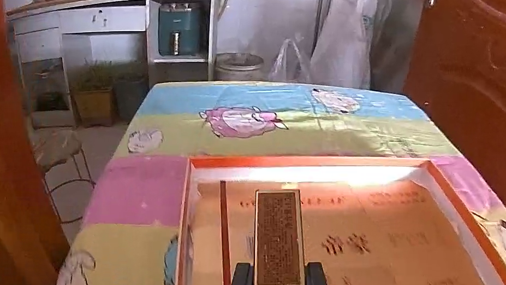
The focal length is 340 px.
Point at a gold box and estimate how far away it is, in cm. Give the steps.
Location: (279, 256)
Opposite edges: (254, 268), (304, 268)
Apparent size = 304 - 254 = 50 px
Actual size ≈ 1.7 cm
Distance from the camera = focal length · actual size / apparent size = 340 · 1.7 / 50 = 11.6 cm
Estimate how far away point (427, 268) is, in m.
0.30
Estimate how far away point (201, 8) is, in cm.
151.1
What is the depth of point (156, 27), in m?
1.50
